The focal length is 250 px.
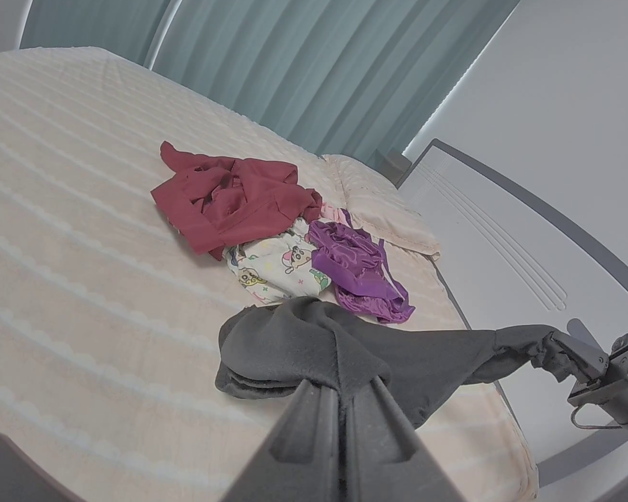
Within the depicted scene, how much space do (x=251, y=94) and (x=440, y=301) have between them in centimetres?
154.1

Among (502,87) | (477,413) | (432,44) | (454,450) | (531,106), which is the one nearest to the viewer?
(454,450)

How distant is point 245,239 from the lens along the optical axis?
0.40m

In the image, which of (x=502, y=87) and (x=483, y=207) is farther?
(x=502, y=87)

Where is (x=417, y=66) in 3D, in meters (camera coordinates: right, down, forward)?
(0.639, -1.184, 1.255)

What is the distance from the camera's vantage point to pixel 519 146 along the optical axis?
27.69 inches

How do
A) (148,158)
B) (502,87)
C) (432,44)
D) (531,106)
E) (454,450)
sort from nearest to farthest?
(454,450) → (148,158) → (531,106) → (502,87) → (432,44)

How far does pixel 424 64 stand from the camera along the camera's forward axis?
124.2 centimetres

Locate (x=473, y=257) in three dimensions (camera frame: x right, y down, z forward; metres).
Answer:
(0.536, 0.027, 0.737)

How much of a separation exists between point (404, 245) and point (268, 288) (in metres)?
0.65

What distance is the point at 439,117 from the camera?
1336 millimetres

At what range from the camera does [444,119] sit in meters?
1.27

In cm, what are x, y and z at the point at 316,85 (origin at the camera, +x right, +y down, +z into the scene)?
(-0.1, -101.6, 134.4)

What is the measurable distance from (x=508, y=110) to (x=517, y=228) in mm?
637

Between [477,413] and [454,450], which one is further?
[477,413]

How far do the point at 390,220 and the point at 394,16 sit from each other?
1.32m

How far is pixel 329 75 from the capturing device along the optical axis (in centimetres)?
131.4

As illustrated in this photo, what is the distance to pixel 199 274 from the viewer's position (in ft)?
1.22

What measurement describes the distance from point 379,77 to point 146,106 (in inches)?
51.85

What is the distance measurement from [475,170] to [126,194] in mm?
1139

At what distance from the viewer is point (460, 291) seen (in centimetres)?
74.0

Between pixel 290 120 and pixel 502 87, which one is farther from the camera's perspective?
pixel 290 120

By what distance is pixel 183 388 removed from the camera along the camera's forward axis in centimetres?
24.5
